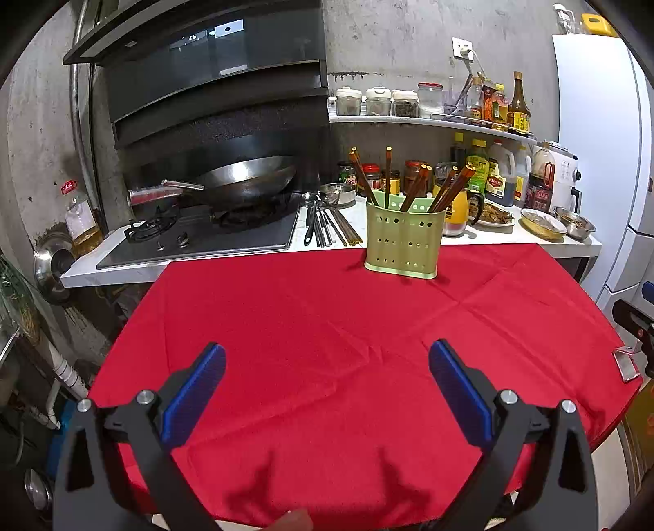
| pixel (474,120) depth value | 622 millimeters |
| Distance (pixel (131,292), pixel (474,120)) | 1441 millimeters |
| depth of pixel (359,150) | 813 millimeters |
| more distant of pixel (446,407) / pixel (133,277) | pixel (133,277) |
| point-to-point distance pixel (359,150)–pixel (133,277) | 854 millimeters |
